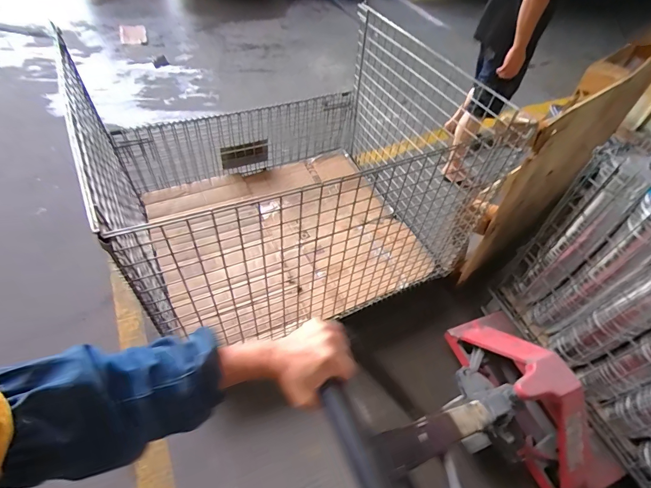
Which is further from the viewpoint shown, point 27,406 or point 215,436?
point 215,436

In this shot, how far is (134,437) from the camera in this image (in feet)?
1.15

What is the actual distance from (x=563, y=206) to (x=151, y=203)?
1780 millimetres

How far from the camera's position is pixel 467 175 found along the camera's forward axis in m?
1.11

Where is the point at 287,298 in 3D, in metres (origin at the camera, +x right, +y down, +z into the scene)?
(-0.117, 0.173, 1.108)

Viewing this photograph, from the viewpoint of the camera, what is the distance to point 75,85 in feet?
3.60

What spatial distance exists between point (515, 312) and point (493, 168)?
69.6 cm

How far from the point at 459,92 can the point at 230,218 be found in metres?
1.04

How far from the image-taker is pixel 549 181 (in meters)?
1.53

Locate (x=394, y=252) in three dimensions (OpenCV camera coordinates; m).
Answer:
(0.244, 0.033, 1.247)

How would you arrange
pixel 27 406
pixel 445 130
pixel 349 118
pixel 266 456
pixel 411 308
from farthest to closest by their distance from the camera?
pixel 349 118, pixel 411 308, pixel 445 130, pixel 266 456, pixel 27 406

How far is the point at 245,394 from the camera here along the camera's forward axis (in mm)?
1310

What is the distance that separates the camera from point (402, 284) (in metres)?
1.49

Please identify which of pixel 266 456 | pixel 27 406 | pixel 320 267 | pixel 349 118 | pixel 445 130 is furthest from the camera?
pixel 349 118

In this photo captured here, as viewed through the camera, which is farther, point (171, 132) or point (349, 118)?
point (349, 118)

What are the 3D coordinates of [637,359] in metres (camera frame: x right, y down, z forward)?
(0.979, 0.363, 1.088)

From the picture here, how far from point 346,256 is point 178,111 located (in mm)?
1985

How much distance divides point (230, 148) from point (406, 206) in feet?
3.53

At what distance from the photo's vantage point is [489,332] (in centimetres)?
137.1

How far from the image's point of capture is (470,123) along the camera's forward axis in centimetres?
142.9

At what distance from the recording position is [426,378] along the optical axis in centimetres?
163.9

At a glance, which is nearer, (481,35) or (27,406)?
(27,406)

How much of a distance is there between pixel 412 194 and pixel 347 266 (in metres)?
0.31
